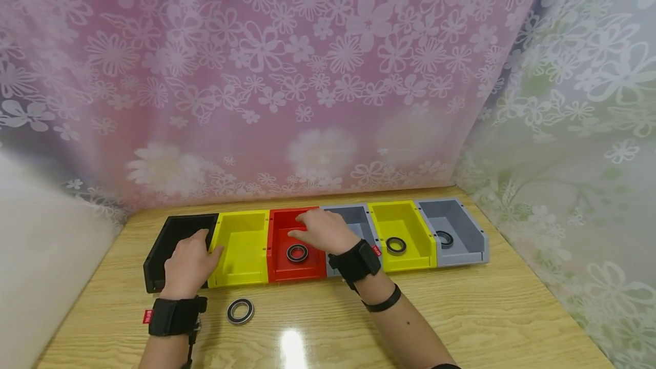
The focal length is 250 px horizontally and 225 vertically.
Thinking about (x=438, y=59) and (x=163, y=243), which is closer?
(x=438, y=59)

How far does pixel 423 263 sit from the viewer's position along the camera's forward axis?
0.55 metres

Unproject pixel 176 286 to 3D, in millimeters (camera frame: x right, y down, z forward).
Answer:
(-230, 176, 384)

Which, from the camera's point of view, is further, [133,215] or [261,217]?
[133,215]

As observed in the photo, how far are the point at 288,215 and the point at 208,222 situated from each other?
187 millimetres

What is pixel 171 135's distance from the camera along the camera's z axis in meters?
0.55

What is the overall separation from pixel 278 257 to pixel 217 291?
0.482 feet

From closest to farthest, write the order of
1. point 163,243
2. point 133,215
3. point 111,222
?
point 163,243
point 111,222
point 133,215

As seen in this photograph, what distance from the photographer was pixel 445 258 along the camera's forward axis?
55.8 cm

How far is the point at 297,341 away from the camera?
1.475 feet

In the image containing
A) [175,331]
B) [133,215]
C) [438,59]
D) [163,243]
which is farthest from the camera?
[133,215]

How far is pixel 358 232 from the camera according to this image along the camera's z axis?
656 millimetres

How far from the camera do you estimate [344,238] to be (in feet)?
1.32

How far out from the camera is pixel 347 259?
0.39 metres

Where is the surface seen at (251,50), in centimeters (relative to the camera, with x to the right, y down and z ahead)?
(-13.0, -26.7, 44.4)

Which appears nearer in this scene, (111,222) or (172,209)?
(111,222)

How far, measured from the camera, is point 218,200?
71.4cm

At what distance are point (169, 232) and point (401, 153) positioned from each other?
591 mm

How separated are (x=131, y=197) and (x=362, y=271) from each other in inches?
26.05

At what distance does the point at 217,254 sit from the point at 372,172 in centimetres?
43.6

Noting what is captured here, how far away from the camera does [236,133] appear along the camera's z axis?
55.7cm

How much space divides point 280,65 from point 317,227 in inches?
13.21

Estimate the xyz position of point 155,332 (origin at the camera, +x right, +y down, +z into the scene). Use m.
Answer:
(-0.241, 0.234, 0.353)
